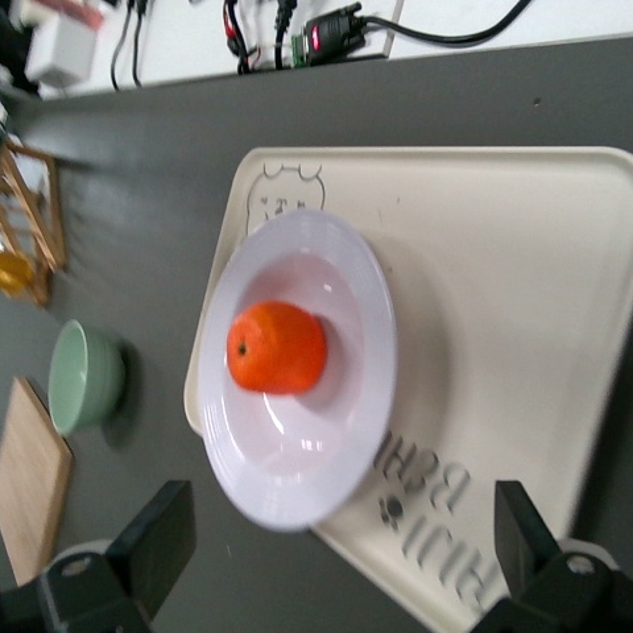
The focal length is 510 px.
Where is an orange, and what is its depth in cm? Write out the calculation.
Location: (274, 342)
Edge pixels: (227, 347), (325, 347)
Apparent size = 325 − 227 = 98 px
Physical size ≈ 6.8 cm
Distance from the camera = focal length × physical size ÷ apparent size = 510 × 6.8 ÷ 98 = 35.4 cm
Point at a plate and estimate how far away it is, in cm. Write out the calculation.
Location: (289, 455)
Edge pixels: (291, 531), (303, 210)
Apparent size = √((303 − 291)² + (531 − 210)²) = 321 px
Physical size ≈ 21.7 cm
Distance from the camera = focal length × physical size ÷ apparent size = 510 × 21.7 ÷ 321 = 34.5 cm
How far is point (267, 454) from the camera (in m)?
0.381
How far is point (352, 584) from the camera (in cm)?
33.6
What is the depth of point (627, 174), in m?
0.248
